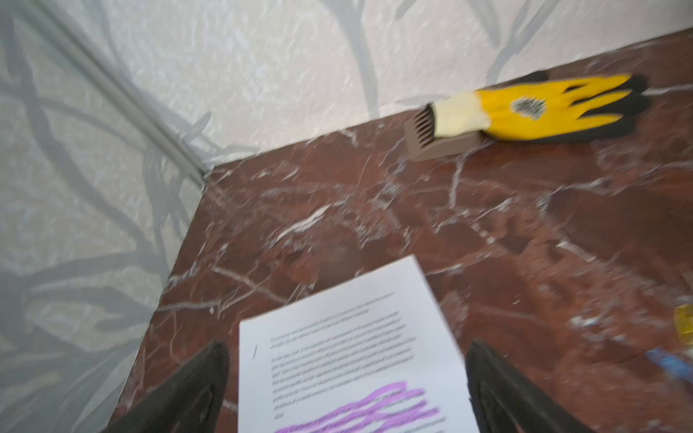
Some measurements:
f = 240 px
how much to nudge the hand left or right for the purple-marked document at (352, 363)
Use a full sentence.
To be in line with the purple-marked document, the fingertips should slide 0.007 metres to the right.
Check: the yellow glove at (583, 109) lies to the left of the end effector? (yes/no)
no
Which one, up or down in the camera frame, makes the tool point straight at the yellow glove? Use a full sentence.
To point right at the yellow glove, the image-frame shift for the gripper is up.
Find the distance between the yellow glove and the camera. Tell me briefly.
The yellow glove is at a depth of 0.292 metres.
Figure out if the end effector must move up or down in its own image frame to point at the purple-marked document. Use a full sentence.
As shown by the wrist cam, the gripper reaches the purple-marked document in aim by moving down.
